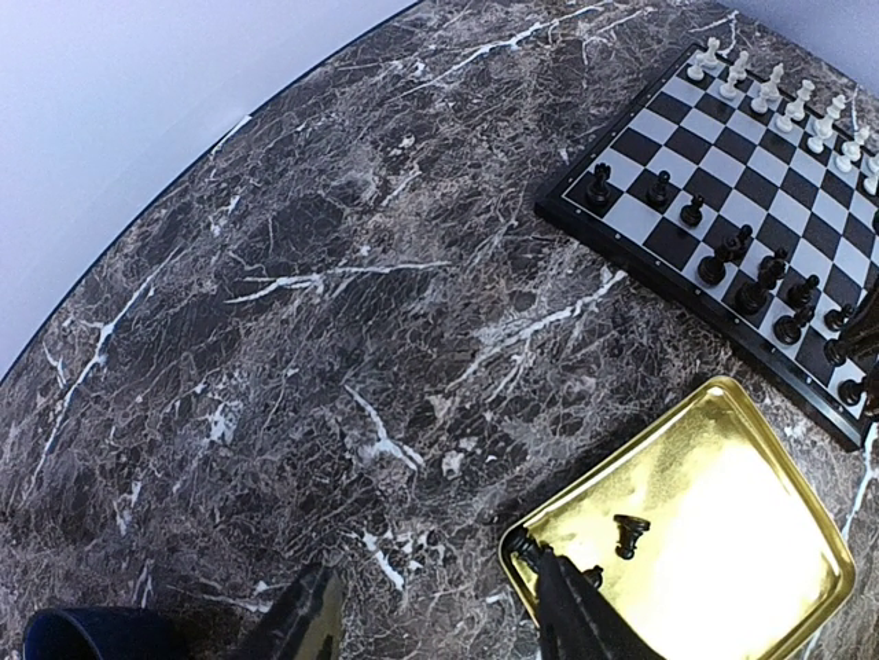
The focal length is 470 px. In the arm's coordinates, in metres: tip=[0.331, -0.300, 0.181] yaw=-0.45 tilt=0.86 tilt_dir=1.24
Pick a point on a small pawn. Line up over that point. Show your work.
Small pawn: pixel (691, 213)
Where the gripper would land: (480, 553)
Gap right in the image: about 0.157 m
Gap up in the image: about 0.195 m
Image right, in the arm's axes = (cos(yaw), sin(yaw)) = (cos(-0.45), sin(-0.45)) = (0.900, -0.435)
Image up, in the arm's axes = (-sin(yaw), cos(yaw)) = (0.435, 0.900)
Move = gap right * image right + gap up * image up = 0.157 * (0.900, -0.435) + 0.195 * (0.435, 0.900) = (0.226, 0.107) m
Goal = tip + move = (0.331, -0.300) + (0.226, 0.107) = (0.557, -0.193) m
Distance to move = sqrt(0.226^2 + 0.107^2) = 0.250 m
Lined up to begin with (within 0.02 m)? 0.250 >= 0.02, so no
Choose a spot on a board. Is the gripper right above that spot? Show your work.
Board: pixel (724, 151)
Where the gripper would land: (480, 553)
Gap right in the image: about 0.213 m
Gap up in the image: about 0.261 m
Image right, in the arm's axes = (cos(yaw), sin(yaw)) = (cos(-0.45), sin(-0.45)) = (0.900, -0.435)
Image up, in the arm's axes = (-sin(yaw), cos(yaw)) = (0.435, 0.900)
Move = gap right * image right + gap up * image up = 0.213 * (0.900, -0.435) + 0.261 * (0.435, 0.900) = (0.305, 0.142) m
Goal = tip + move = (0.331, -0.300) + (0.305, 0.142) = (0.636, -0.158) m
Distance to move = sqrt(0.305^2 + 0.142^2) = 0.336 m
Lined up (within 0.02 m)? 0.336 >= 0.02, so no
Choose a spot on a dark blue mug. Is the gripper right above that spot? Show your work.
Dark blue mug: pixel (124, 624)
Where the gripper would land: (480, 553)
Gap right in the image: about -0.209 m
Gap up in the image: about -0.061 m
Image right, in the arm's axes = (cos(yaw), sin(yaw)) = (cos(-0.45), sin(-0.45)) = (0.900, -0.435)
Image up, in the arm's axes = (-sin(yaw), cos(yaw)) = (0.435, 0.900)
Move = gap right * image right + gap up * image up = -0.209 * (0.900, -0.435) + (-0.061) * (0.435, 0.900) = (-0.215, 0.036) m
Goal = tip + move = (0.331, -0.300) + (-0.215, 0.036) = (0.116, -0.264) m
Distance to move = sqrt((-0.215)^2 + 0.036^2) = 0.218 m
Lined up (within 0.02 m)? 0.218 >= 0.02, so no
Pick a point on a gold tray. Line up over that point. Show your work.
Gold tray: pixel (743, 564)
Where the gripper would land: (480, 553)
Gap right in the image: about 0.156 m
Gap up in the image: about -0.027 m
Image right, in the arm's axes = (cos(yaw), sin(yaw)) = (cos(-0.45), sin(-0.45)) = (0.900, -0.435)
Image up, in the arm's axes = (-sin(yaw), cos(yaw)) = (0.435, 0.900)
Move = gap right * image right + gap up * image up = 0.156 * (0.900, -0.435) + (-0.027) * (0.435, 0.900) = (0.129, -0.092) m
Goal = tip + move = (0.331, -0.300) + (0.129, -0.092) = (0.460, -0.392) m
Distance to move = sqrt(0.129^2 + (-0.092)^2) = 0.158 m
Lined up to begin with (within 0.02 m)? 0.158 >= 0.02, so no
